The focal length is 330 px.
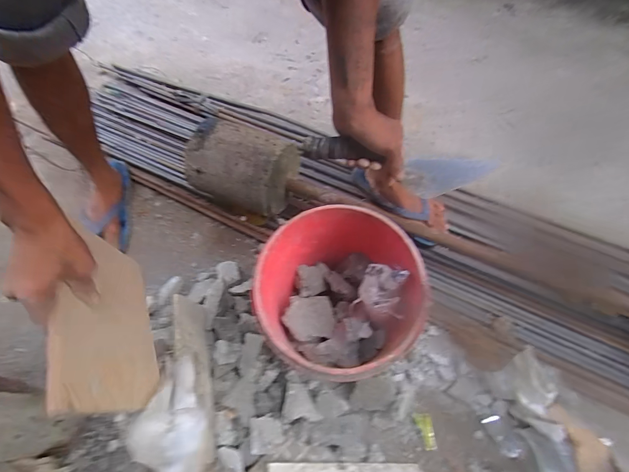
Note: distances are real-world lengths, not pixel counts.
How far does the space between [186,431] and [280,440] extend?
0.158 meters

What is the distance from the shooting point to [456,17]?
123.6 cm

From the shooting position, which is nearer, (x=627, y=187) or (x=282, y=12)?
(x=627, y=187)

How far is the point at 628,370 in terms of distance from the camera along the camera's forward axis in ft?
1.989

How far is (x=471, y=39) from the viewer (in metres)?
1.192

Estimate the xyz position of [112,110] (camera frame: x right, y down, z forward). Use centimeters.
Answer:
(-54.5, -33.8, 88.9)

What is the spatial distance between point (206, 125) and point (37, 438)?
0.575m

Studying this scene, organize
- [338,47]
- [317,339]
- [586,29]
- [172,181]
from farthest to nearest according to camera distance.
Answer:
[586,29] → [172,181] → [317,339] → [338,47]

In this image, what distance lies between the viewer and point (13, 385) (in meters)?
0.421

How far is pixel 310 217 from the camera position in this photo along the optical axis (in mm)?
479

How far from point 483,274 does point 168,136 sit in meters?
0.845

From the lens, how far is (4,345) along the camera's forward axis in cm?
62.5

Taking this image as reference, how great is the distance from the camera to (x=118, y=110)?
0.908 metres

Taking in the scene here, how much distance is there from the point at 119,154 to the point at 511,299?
967 mm

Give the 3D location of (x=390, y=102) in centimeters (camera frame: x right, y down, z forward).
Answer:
(12.4, -21.7, 53.8)

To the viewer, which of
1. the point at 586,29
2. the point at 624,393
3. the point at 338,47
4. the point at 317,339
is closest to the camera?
the point at 338,47

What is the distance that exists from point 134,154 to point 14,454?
640 mm

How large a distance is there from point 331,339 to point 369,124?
325mm

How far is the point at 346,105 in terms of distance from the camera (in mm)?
393

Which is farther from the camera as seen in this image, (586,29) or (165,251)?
(586,29)

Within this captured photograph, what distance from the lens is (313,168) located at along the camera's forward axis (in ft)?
2.699

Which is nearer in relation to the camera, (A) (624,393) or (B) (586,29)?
(A) (624,393)

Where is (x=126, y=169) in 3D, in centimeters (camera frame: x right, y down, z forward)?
(-45.3, -16.1, 79.6)
